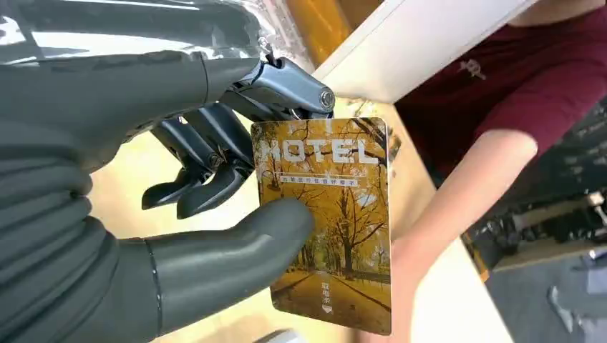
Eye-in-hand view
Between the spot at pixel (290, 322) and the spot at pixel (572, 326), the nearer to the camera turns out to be the spot at pixel (290, 322).
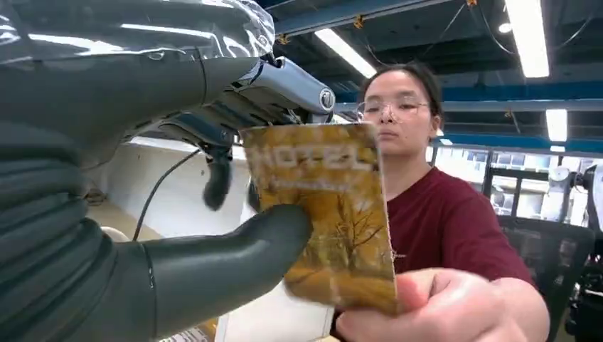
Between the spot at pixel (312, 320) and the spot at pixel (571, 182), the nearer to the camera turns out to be the spot at pixel (312, 320).
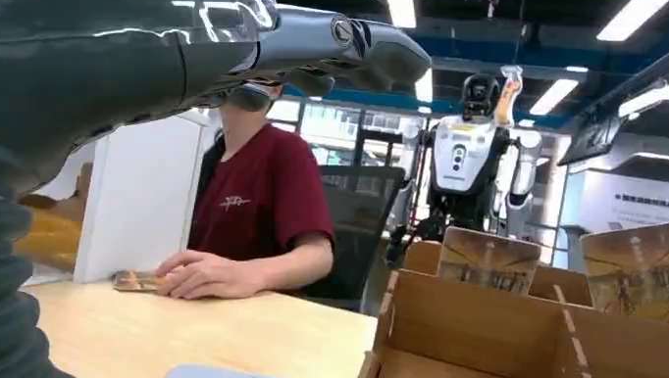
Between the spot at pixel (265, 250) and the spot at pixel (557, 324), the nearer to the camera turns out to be the spot at pixel (557, 324).
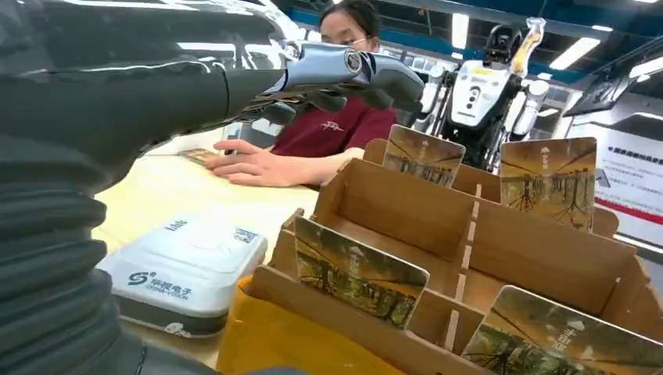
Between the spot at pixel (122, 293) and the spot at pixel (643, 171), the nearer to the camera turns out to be the spot at pixel (122, 293).
